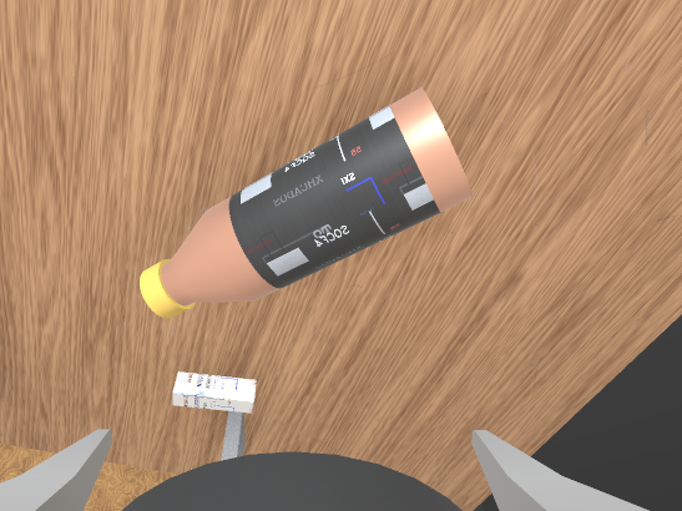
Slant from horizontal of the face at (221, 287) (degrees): 21°
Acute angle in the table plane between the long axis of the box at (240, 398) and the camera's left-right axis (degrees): 12°
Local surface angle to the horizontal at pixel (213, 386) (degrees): 90°
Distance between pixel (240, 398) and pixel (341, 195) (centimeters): 18.4 centimetres
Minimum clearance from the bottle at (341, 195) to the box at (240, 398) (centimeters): 8.1 centimetres
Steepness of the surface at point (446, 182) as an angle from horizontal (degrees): 7°
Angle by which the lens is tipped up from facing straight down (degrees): 35°
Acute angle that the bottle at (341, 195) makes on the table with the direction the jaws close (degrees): 32°
